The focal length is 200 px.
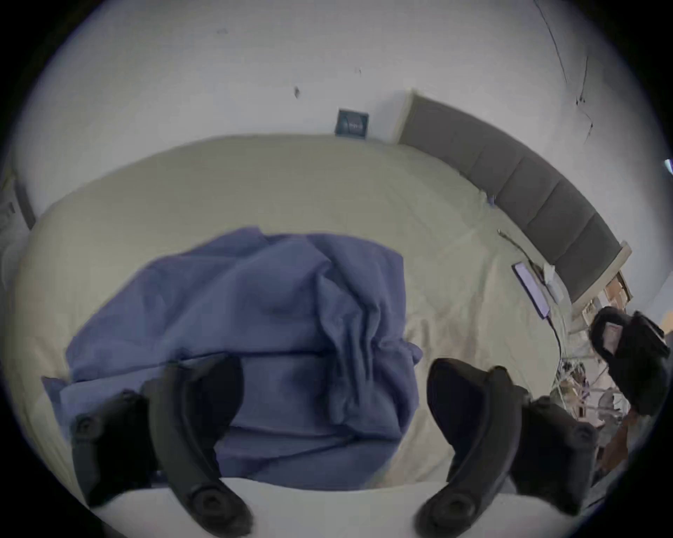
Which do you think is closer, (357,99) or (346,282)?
(346,282)

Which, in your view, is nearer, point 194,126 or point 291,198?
point 291,198

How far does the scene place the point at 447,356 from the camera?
18.6 centimetres

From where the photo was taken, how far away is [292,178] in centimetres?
35.5

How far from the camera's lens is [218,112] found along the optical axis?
52.0 cm

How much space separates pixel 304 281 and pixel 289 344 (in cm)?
4.7

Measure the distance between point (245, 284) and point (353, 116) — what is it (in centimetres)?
101.5

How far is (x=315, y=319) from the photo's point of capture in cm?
13.6

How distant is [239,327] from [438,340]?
201 millimetres

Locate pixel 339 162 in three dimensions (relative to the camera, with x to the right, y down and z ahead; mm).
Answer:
(7, -272, 458)

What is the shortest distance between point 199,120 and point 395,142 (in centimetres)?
100.7

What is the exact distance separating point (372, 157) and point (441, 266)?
0.433 m

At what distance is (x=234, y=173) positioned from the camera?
1.117ft

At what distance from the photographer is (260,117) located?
0.623 m

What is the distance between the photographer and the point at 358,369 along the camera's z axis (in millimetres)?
113

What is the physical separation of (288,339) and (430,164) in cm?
79.1

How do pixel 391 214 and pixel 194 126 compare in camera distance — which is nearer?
pixel 391 214

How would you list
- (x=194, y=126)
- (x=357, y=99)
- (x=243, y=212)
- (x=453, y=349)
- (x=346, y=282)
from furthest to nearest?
(x=357, y=99) > (x=194, y=126) > (x=243, y=212) > (x=453, y=349) > (x=346, y=282)

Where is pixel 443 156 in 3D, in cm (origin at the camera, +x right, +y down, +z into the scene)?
(47.8, -51.2, 71.6)

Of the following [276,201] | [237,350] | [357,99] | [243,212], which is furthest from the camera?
[357,99]

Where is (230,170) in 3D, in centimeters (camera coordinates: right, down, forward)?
(-22.5, -21.0, 34.8)

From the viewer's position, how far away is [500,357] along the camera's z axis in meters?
0.194

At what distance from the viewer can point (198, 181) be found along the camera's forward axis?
1.001 feet
